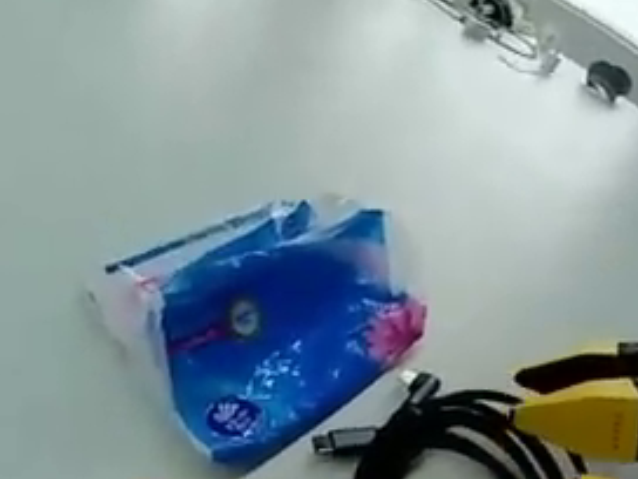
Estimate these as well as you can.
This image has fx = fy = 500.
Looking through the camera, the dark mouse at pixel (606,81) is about 109.2cm away.
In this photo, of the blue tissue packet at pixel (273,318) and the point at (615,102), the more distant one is the point at (615,102).
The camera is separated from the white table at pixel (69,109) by 29.8cm.
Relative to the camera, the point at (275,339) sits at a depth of 20.2cm.
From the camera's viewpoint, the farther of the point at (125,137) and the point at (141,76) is the point at (141,76).
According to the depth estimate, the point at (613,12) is 161.3cm from the camera.
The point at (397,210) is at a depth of 32.5cm.
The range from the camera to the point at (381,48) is 60.9cm.
